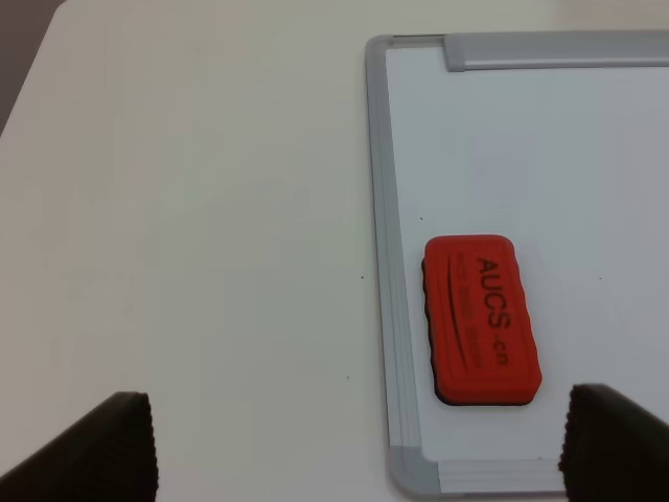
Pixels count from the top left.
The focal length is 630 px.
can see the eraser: yes
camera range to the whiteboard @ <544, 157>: 47.5 cm
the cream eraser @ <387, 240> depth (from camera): no cream eraser in this image
